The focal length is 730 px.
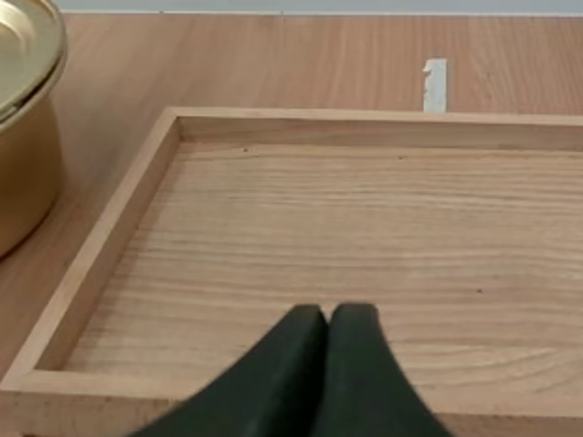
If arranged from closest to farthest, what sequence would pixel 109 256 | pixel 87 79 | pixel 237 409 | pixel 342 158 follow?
pixel 237 409 → pixel 109 256 → pixel 342 158 → pixel 87 79

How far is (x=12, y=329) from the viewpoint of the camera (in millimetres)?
302

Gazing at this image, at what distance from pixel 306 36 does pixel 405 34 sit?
0.063 m

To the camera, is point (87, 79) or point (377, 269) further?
point (87, 79)

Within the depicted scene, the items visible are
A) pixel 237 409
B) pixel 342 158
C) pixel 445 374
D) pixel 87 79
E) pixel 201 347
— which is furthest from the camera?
pixel 87 79

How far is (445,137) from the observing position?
13.17 inches

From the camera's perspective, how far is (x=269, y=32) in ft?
1.521

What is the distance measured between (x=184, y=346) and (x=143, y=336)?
1.6 centimetres

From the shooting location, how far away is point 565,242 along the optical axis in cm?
28.4

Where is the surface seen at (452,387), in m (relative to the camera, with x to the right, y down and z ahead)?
(0.054, 0.056, 0.244)

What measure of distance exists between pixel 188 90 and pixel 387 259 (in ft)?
0.604

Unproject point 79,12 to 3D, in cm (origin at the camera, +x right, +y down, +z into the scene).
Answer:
(-14.3, -14.2, 51.1)

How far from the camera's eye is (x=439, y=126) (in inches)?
13.07

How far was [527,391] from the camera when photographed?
0.238 metres

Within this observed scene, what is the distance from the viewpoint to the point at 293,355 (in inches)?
3.69

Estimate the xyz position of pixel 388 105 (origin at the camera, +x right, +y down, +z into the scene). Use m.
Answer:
(0.053, -0.061, 0.388)

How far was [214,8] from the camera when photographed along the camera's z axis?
1.609 feet

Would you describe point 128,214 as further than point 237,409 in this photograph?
Yes

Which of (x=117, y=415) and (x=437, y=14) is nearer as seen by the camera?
(x=117, y=415)

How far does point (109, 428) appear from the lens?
25.5cm

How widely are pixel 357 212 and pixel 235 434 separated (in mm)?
242

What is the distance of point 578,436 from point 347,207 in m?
0.137

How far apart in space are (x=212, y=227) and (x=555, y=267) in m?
0.142
